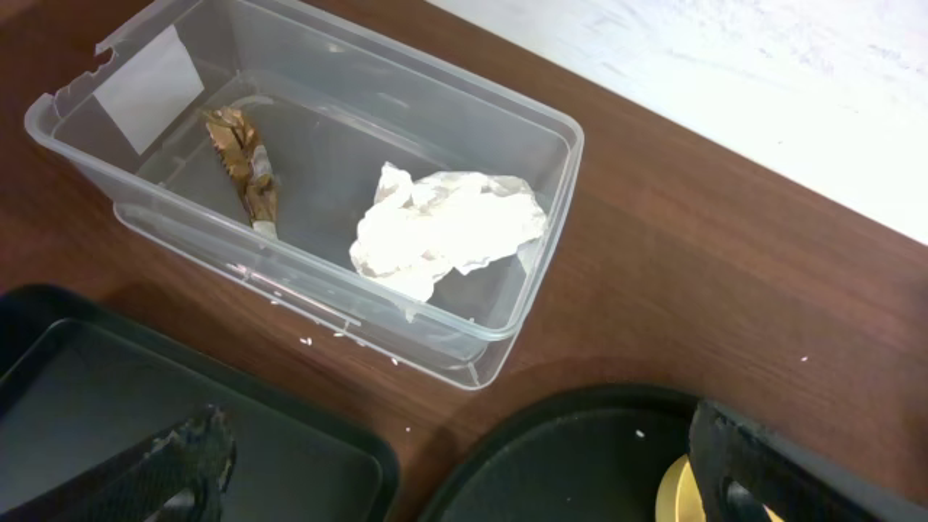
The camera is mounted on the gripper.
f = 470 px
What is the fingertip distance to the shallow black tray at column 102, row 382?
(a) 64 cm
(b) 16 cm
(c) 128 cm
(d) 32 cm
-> d
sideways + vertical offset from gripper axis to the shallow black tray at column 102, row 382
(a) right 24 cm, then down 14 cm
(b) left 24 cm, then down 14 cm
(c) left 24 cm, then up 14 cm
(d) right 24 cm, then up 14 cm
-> b
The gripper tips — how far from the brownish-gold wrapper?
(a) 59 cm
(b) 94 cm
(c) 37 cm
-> c
